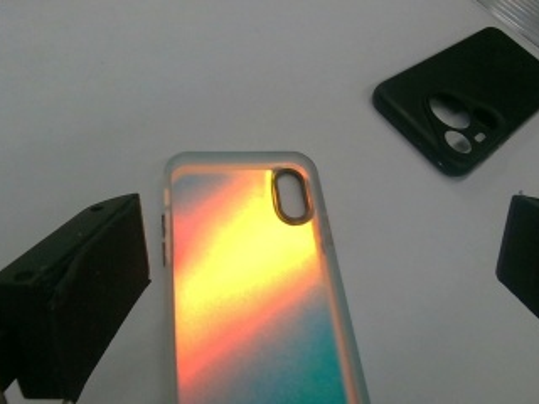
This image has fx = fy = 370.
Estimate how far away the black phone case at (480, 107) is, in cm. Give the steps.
Actual size ≈ 7.6 cm
Edge pixels: (433, 55), (507, 136)
Size in the image = sqrt((507 - 433)^2 + (136 - 55)^2) = 110 px
Depth = focal length * actual size / size in the image = 370 * 7.6 / 110 = 25.6 cm
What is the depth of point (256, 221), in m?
0.18
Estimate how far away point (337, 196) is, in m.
0.19
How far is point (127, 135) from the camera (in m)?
0.18
